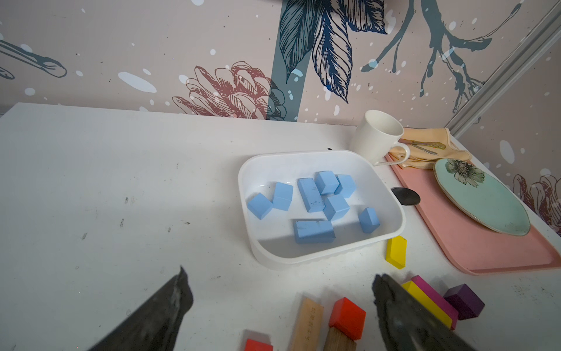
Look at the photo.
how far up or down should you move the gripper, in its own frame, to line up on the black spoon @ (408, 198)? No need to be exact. 13 centimetres down
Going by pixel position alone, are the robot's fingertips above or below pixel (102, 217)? below
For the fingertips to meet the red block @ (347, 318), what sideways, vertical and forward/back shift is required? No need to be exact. 8 centimetres right / 16 centimetres down / 7 centimetres forward
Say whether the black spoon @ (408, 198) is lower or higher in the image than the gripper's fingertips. higher
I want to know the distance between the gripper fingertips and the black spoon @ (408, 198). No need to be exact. 39 centimetres
